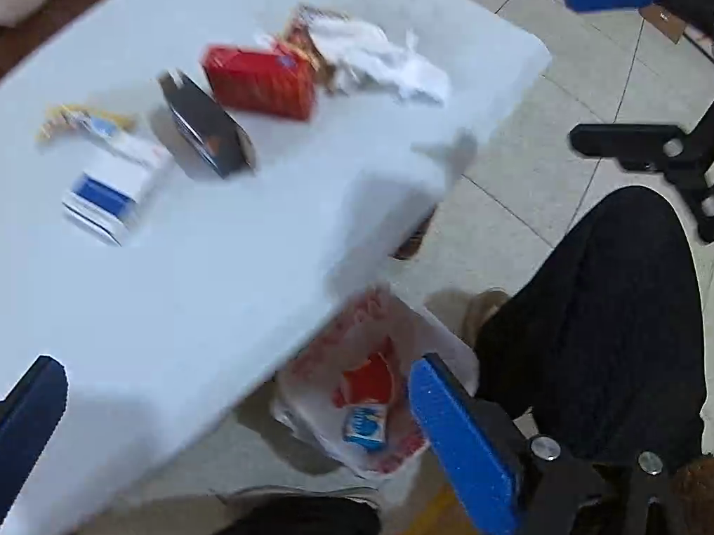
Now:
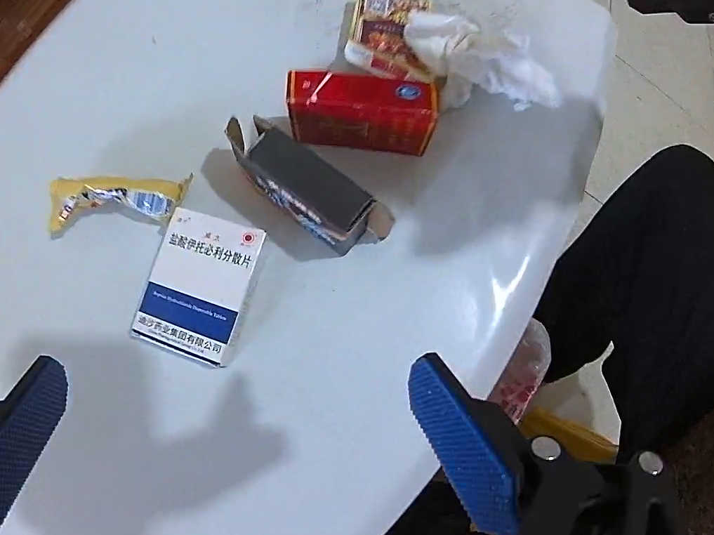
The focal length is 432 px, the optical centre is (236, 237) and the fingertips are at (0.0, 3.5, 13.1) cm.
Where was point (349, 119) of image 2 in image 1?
[245, 82]
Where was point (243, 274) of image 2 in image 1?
[143, 174]
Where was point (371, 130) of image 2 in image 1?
[263, 93]
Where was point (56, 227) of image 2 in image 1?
[39, 136]
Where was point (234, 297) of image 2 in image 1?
[133, 188]
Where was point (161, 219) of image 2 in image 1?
[109, 139]
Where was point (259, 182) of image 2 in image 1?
[175, 119]
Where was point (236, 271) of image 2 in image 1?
[140, 172]
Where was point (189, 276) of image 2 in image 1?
[110, 172]
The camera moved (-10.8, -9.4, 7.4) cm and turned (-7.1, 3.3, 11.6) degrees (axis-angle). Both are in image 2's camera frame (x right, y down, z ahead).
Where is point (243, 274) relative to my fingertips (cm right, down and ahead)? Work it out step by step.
Match in image 1: (143, 174)
Lens distortion: small
Without the rotation = (143, 174) rotated by (7.1, -3.3, -11.6) degrees = (97, 141)
Shift in x = 97 - 243 = -146 px
Pixels from centre = 97 - 236 = -139 px
Depth = (focal length × move right - pixels from centre × move ahead) / shift = (432 × (-10.8) - (-139) × 7.4) / (-146) = (-4665.6 - (-1028.6)) / (-146) = -3637 / (-146) = 24.9 cm
Right of the camera = (x - centre x) × depth / focal length = (243 - 236) × 24.9 / 432 = 0.4 cm
Down from the camera = (y - centre y) × depth / focal length = (274 - 237) × 24.9 / 432 = 2.1 cm
Offset = (right, down, depth) - fingertips = (0.4, 2.1, 24.9) - (0.0, 3.5, 13.1) = (0.4, -1.4, 11.8) cm
Between the fingers? no
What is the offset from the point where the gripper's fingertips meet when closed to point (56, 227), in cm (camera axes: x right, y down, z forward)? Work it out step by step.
Match in image 1: (39, 136)
Lens distortion: too large to triangulate
Depth ≈ 28.6 cm
Right of the camera ≈ -12.7 cm
Down from the camera ≈ -0.7 cm
Offset = (right, down, depth) - fingertips = (-12.7, -0.7, 28.6) - (0.0, 3.5, 13.1) = (-12.7, -4.2, 15.5) cm
Between the fingers? no
